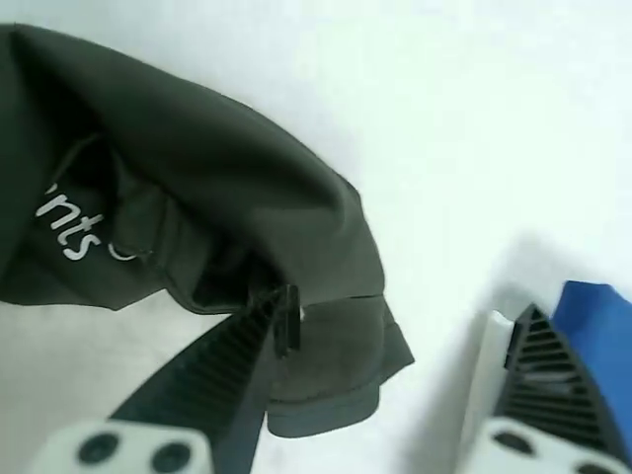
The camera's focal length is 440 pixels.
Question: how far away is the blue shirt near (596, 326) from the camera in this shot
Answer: Looking through the camera, the blue shirt near (596, 326) is about 0.168 m away.

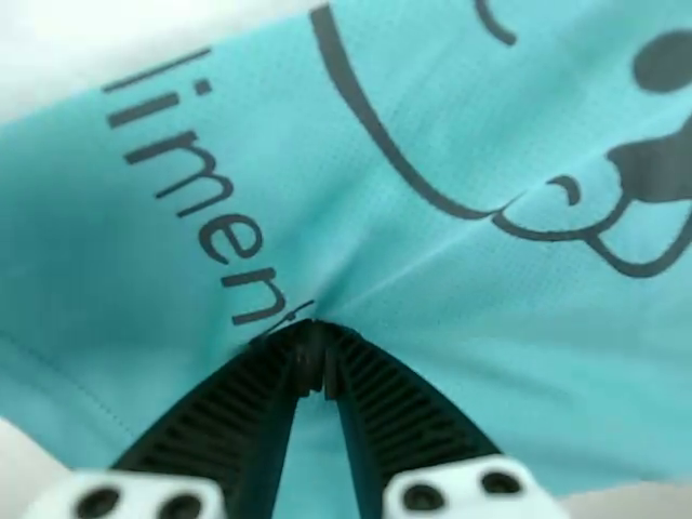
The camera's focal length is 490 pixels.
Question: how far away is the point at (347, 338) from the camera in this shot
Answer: Looking through the camera, the point at (347, 338) is about 0.118 m away.

